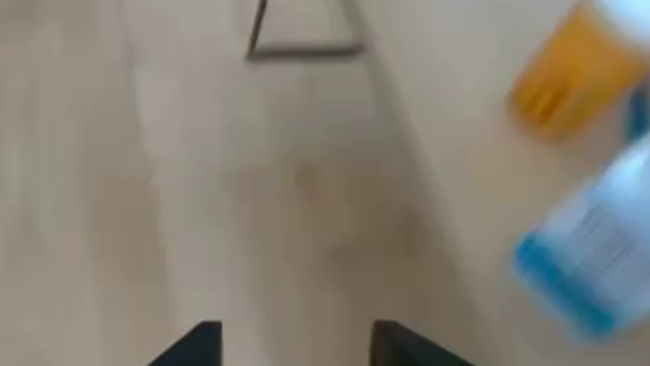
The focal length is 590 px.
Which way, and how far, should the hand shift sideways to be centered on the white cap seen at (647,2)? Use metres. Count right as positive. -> 0.155
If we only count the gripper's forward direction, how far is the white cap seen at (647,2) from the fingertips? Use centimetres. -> 16.1
